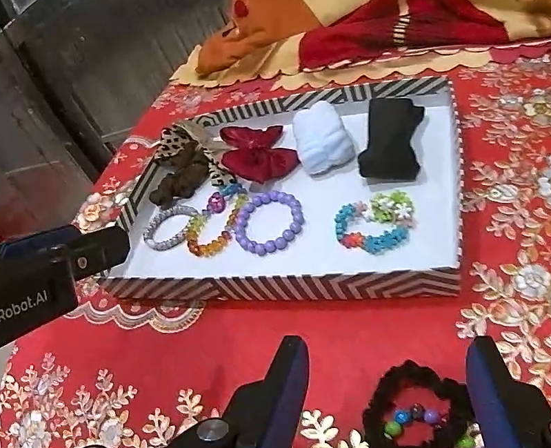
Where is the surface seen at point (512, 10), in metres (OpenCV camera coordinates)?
(0.282, -0.279, 0.429)

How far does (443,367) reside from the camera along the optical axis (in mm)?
241

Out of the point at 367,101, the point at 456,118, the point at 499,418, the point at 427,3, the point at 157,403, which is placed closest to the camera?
the point at 499,418

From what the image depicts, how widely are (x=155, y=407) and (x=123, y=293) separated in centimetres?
12.1

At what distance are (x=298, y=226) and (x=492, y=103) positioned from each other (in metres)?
0.23

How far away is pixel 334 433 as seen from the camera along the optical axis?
24.3cm

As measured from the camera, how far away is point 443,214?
313mm

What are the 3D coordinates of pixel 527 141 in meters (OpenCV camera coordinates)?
(0.223, -0.078, 0.331)

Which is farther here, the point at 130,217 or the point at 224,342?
the point at 130,217

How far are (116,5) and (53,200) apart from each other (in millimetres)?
1000

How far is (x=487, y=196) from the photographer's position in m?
0.31

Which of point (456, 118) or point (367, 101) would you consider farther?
point (367, 101)

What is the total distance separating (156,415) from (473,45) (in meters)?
0.53

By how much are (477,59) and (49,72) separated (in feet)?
3.99

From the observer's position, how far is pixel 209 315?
0.35 metres

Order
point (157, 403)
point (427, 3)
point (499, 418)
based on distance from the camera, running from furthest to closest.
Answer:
point (427, 3)
point (157, 403)
point (499, 418)

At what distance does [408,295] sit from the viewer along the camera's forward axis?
276 mm

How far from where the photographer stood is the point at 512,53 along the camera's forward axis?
1.386ft

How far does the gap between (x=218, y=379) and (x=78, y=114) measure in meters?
1.21

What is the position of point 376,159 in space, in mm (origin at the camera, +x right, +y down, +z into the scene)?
(83, -54, 345)

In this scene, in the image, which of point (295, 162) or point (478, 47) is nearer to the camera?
point (295, 162)

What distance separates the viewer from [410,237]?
1.024ft

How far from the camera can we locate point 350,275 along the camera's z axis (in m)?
0.27
